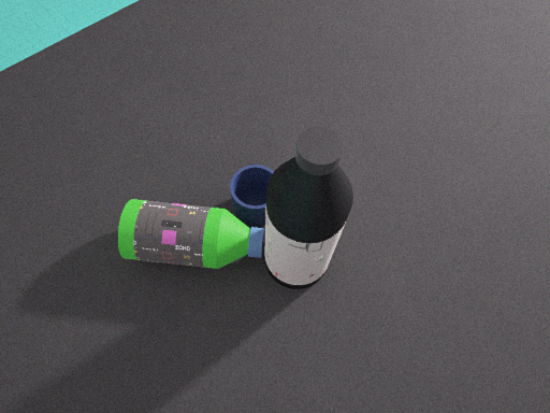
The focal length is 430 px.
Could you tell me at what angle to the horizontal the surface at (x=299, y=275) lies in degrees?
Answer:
90 degrees
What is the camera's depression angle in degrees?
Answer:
62 degrees
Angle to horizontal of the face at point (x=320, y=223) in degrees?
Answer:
63 degrees
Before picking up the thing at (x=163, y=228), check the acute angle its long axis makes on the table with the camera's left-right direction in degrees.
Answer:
6 degrees
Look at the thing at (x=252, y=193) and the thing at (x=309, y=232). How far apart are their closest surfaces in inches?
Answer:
0.6 inches
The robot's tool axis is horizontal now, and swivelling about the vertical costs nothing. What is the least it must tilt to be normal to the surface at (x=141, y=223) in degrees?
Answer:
80 degrees
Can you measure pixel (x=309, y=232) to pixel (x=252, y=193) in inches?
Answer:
7.3 inches
